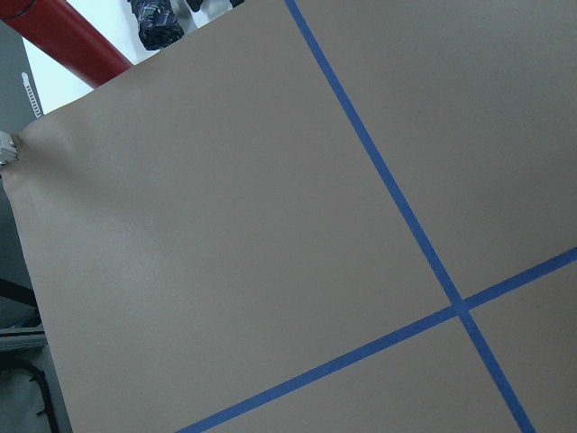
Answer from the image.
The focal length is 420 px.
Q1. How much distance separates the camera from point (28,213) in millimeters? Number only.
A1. 490

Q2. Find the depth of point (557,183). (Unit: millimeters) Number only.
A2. 372

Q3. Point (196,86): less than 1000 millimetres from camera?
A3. yes

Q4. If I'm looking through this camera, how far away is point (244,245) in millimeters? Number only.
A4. 426

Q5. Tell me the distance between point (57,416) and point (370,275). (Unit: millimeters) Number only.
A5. 1122

